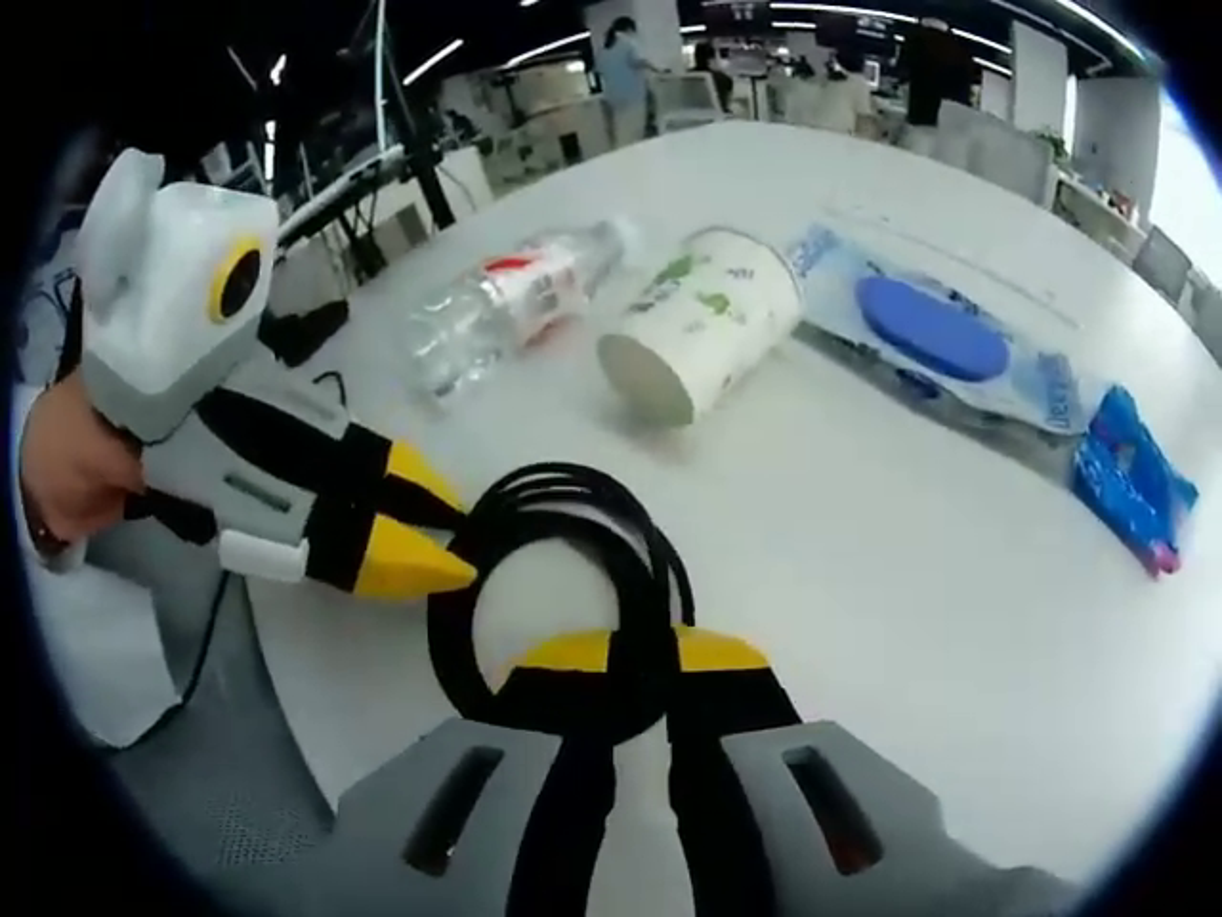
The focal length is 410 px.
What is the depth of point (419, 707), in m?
0.119
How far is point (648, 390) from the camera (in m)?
0.170
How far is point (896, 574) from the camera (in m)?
0.124
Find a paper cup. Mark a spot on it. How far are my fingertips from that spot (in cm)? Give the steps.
Where the fingertips would meet: pixel (666, 610), depth ≈ 12.8 cm
Paper cup: pixel (722, 300), depth ≈ 15.1 cm
Ahead = object depth - fingertip depth = 15.1 - 12.8 = 2.3 cm
Right of the fingertips ≈ 2.5 cm
Down from the fingertips ≈ -11.3 cm
Straight-line distance = sqrt(ahead^2 + right^2 + down^2) = sqrt(2.3^2 + 2.5^2 + (-11.3)^2) = 11.8 cm
